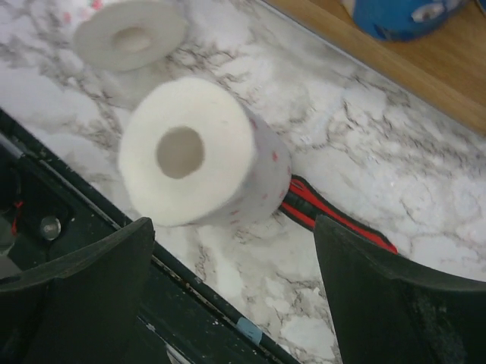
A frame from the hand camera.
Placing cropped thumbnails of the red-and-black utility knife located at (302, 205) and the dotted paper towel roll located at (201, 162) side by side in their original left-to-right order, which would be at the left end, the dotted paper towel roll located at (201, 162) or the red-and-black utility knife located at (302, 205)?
The dotted paper towel roll

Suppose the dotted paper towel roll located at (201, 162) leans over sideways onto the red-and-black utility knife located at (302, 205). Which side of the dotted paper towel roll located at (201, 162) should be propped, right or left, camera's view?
Right

